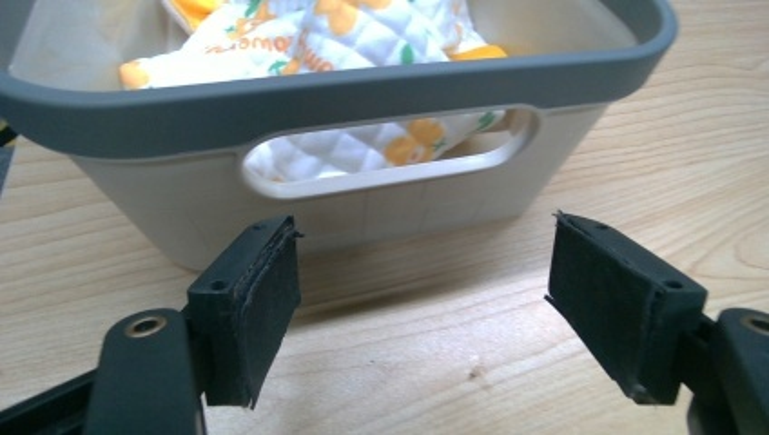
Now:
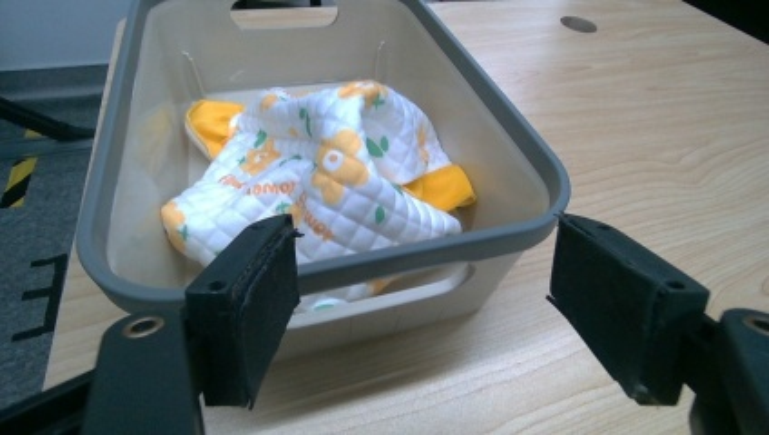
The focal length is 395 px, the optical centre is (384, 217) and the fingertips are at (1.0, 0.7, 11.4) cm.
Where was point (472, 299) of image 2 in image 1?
[518, 196]
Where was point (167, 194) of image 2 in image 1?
[132, 57]
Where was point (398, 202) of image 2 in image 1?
[431, 46]
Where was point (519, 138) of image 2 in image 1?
out of view
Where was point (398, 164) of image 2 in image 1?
[426, 18]
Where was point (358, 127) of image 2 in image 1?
out of view
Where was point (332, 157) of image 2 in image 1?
out of view
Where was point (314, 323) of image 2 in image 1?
[316, 194]
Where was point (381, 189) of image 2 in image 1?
[411, 20]
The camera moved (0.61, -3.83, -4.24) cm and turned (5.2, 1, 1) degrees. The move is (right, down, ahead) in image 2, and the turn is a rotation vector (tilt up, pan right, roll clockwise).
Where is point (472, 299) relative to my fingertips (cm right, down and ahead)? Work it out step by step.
Match in image 1: (518, 196)
Lens distortion: small
Corrected for the turn = (518, 196) rotated by (-5.2, -1, -1) degrees = (510, 230)
Shift in y = 230 - 299 = -69 px
Pixels from centre = 230 - 217 = 13 px
Depth = (focal length × move down - pixels from centre × move ahead) / shift = (395 × (-3.83) - 13 × (-4.24)) / (-69) = (-1512.85 - (-55.12)) / (-69) = -1457.73 / (-69) = 21.1 cm
Right of the camera = (x - centre x) × depth / focal length = (472 - 384) × 21.1 / 395 = 4.7 cm
Down from the camera = (y - centre y) × depth / focal length = (299 - 217) × 21.1 / 395 = 4.4 cm
From the fingertips = (right, down, depth) - fingertips = (4.7, 4.4, 21.1) - (1.0, 0.7, 11.4) = (3.7, 3.7, 9.7) cm
Between the fingers? no
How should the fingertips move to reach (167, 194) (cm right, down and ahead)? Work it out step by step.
Match in image 1: (132, 57)
Lens distortion: small
Corrected for the turn = (132, 57) rotated by (-5.2, -1, -1) degrees = (128, 100)
Shift in y = 100 - 194 = -94 px
Pixels from centre = 100 - 217 = -117 px
Depth = (focal length × move down - pixels from centre × move ahead) / shift = (395 × (-3.83) - (-117) × (-4.24)) / (-94) = (-1512.85 - 496.08) / (-94) = -2008.93 / (-94) = 21.4 cm
Right of the camera ≈ -11.9 cm
Down from the camera ≈ -1.3 cm
From the fingertips = (right, down, depth) - fingertips = (-11.9, -1.3, 21.4) - (1.0, 0.7, 11.4) = (-12.9, -2.0, 10.0) cm
Between the fingers? no
